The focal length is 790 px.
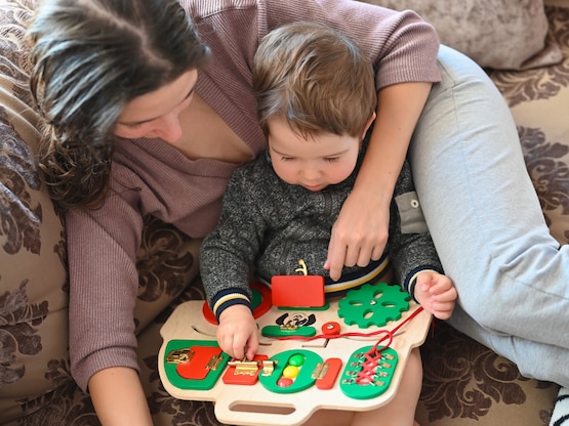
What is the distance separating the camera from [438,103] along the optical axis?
1.43 metres

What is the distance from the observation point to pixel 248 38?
4.45 ft

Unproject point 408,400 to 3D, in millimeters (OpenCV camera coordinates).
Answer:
(189, 287, 1211)

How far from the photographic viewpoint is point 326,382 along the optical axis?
1168 millimetres

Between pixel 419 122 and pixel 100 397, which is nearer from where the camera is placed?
pixel 100 397

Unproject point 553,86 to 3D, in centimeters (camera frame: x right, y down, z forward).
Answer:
(58, -27, 172)

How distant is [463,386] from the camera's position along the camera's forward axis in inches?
50.6

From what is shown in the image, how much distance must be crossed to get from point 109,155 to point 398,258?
52 cm

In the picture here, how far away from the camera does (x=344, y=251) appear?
1.33m

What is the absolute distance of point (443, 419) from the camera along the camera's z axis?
1250mm

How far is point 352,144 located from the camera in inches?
50.3

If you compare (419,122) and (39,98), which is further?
(419,122)

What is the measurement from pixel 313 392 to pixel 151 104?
48 cm

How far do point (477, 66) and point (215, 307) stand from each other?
695 millimetres

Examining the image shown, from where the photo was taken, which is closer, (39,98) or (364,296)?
(39,98)

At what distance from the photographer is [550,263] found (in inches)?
46.4

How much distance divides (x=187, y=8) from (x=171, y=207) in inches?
13.4

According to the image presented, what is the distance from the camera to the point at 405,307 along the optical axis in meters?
1.29

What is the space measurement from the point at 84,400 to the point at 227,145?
0.50 meters

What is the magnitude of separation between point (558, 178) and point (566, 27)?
534 mm

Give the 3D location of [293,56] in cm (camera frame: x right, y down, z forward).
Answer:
(1, -25, 125)
